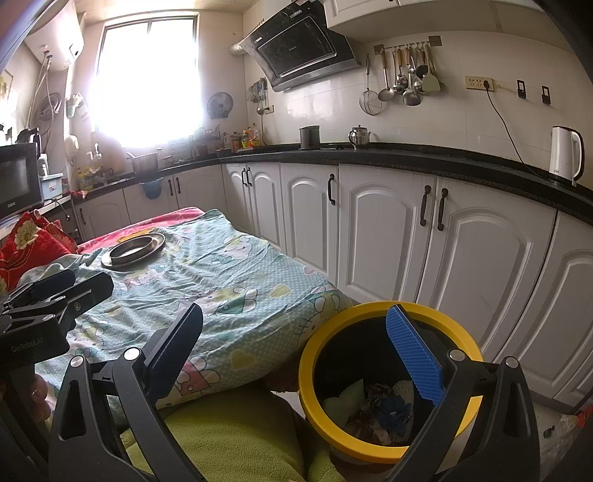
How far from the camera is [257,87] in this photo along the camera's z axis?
1906 mm

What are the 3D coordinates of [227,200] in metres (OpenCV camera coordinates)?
(-0.553, -0.356, 1.809)

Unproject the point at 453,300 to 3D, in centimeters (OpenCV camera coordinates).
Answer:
(52.0, 18.5, 59.2)

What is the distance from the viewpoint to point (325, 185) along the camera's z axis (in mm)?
916

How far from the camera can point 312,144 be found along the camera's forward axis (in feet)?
4.348

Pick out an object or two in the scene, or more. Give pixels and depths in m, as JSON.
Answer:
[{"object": "yellow-rimmed bin", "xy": [311, 392], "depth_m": 0.229}, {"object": "patterned sheet", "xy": [229, 281], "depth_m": 0.372}]

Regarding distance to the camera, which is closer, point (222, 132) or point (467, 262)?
point (467, 262)

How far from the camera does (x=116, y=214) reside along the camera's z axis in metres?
1.280

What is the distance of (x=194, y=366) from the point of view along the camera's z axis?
213 millimetres

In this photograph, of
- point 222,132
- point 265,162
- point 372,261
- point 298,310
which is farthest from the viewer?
point 222,132

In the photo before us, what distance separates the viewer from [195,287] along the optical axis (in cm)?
36.2

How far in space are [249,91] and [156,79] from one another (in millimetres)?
1035

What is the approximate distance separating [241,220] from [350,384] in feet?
4.956

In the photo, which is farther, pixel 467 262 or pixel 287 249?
pixel 287 249

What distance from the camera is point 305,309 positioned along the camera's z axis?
0.308 meters

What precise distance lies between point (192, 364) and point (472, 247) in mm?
704

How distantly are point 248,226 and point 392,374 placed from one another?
1.451m

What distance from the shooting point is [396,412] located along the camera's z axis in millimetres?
307
